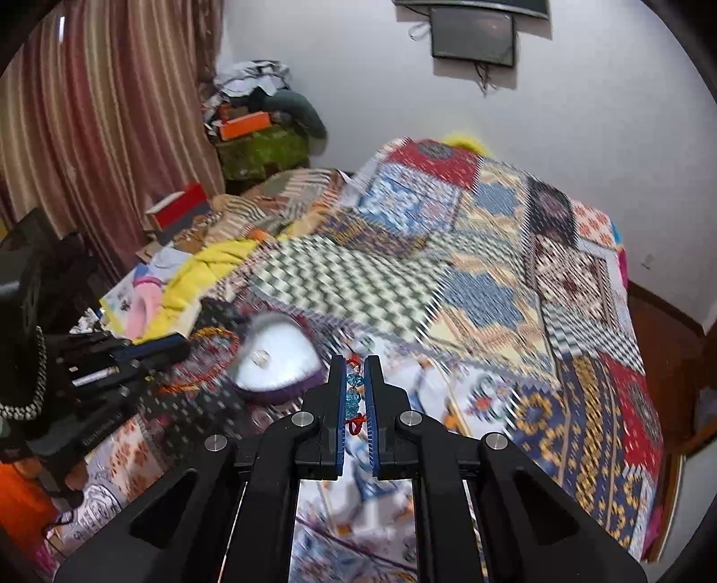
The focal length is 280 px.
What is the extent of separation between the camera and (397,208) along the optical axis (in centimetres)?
58.2

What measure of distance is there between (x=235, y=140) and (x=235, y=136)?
72 millimetres

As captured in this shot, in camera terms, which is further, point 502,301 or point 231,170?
point 231,170

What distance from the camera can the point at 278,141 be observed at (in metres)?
1.413

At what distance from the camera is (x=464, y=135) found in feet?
3.803

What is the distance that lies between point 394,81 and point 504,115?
59.3 cm

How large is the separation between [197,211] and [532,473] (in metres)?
1.326

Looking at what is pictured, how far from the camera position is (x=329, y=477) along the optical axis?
0.066 m

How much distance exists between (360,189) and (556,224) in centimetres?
49.0

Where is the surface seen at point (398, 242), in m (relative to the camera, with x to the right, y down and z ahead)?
(0.096, -0.105, 0.525)

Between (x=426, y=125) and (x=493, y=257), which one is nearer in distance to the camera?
(x=493, y=257)

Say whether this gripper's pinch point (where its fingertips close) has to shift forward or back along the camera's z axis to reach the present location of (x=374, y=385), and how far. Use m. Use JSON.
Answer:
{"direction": "back", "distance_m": 0.033}

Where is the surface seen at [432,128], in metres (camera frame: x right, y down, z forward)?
(0.437, -0.883, 1.222)

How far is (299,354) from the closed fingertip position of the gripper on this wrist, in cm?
16.3

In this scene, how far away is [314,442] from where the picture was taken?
0.071 m

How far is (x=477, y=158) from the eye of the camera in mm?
653

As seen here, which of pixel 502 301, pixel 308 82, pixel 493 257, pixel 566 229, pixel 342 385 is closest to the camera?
pixel 342 385

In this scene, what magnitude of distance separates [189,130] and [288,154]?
69.7cm

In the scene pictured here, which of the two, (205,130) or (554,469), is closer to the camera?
(554,469)

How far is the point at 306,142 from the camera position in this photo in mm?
1637

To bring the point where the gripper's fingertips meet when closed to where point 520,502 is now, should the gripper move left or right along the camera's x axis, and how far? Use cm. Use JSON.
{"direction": "right", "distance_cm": 3.9}

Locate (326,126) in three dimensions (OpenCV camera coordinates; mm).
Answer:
(-141, -1067, 1507)

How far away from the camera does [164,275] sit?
0.687 m

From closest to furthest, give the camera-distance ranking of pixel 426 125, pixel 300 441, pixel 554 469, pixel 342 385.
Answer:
pixel 300 441
pixel 342 385
pixel 554 469
pixel 426 125

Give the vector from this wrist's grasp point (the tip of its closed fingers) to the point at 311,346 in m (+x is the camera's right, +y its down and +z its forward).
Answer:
(-0.041, 0.016, 0.157)

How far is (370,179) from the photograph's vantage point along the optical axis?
636 millimetres

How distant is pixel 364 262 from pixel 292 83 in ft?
5.505
